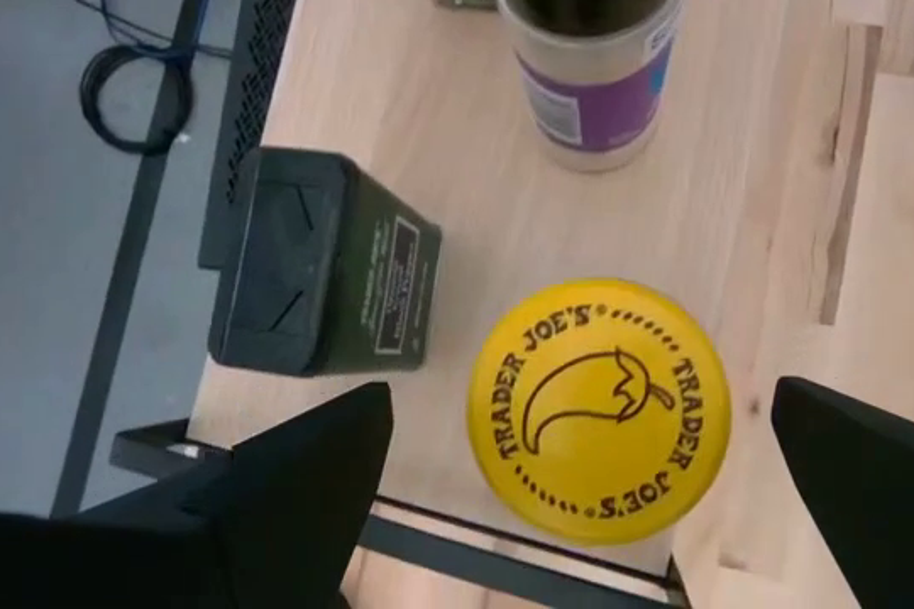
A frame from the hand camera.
Input: I'm curious how wide the yellow lid is. In m, please.
Output: approximately 0.046 metres
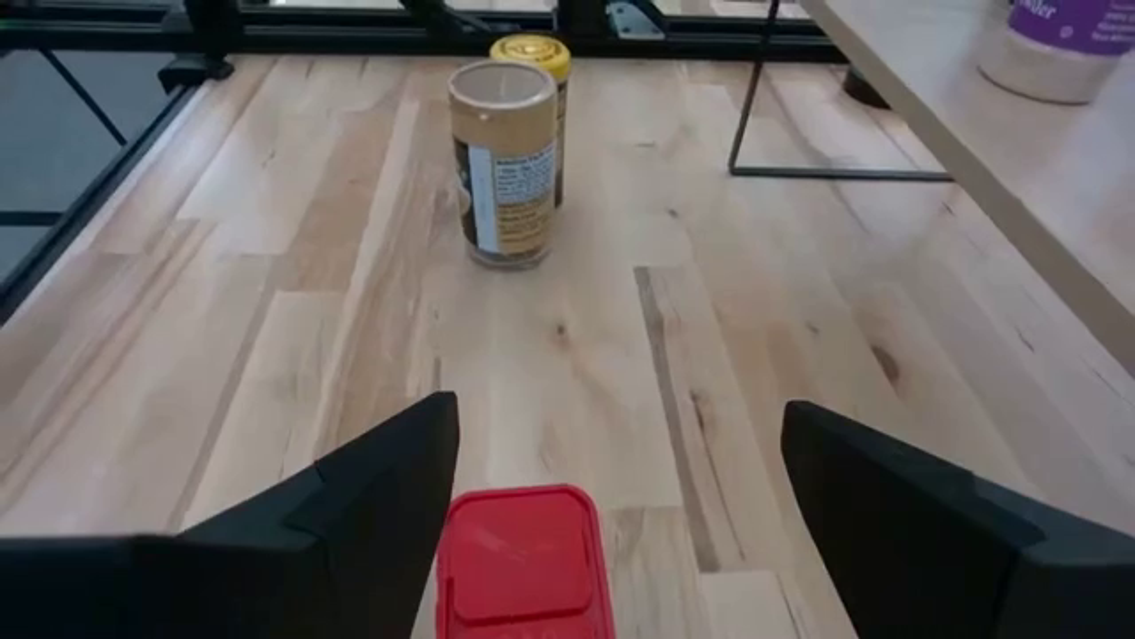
Input: I'm curious how wide the tan-lidded jar at (502, 91) is. In m, please.
Output: approximately 0.053 metres
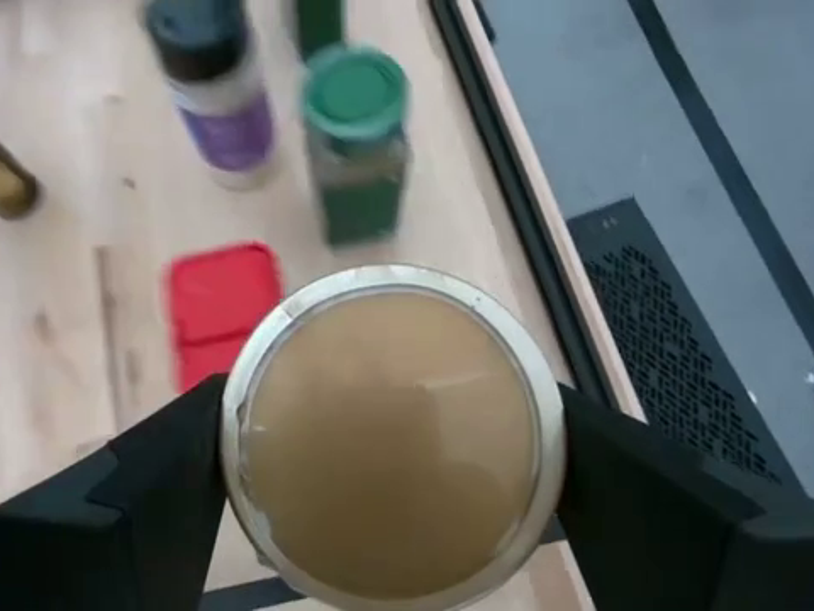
Input: I'm curious how wide the green jar at (358, 87) is. In m, please.
Output: approximately 0.043 metres
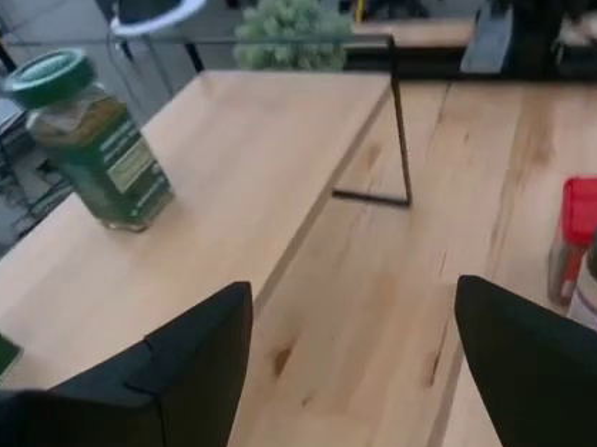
Input: I'm curious how wide the green-lidded jar at (86, 133) is. In m, please.
Output: approximately 0.049 metres
